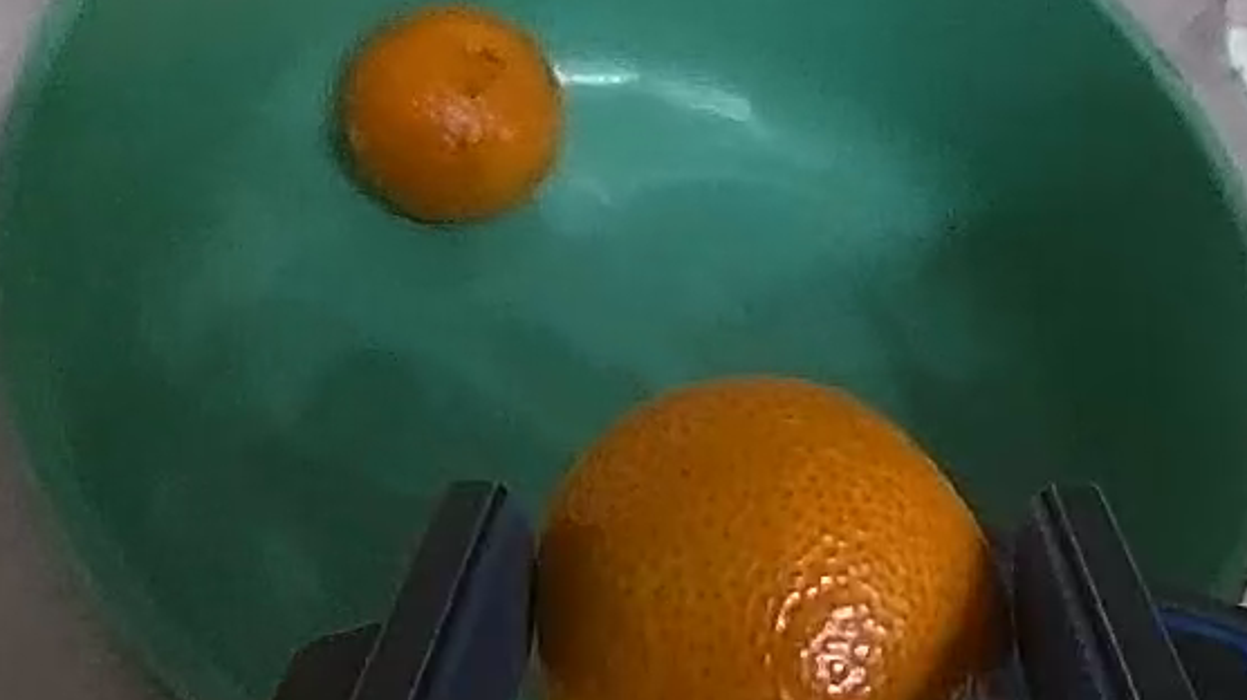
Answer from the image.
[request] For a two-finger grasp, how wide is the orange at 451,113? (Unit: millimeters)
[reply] 44mm
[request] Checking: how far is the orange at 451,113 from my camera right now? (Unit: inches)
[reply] 10.1in
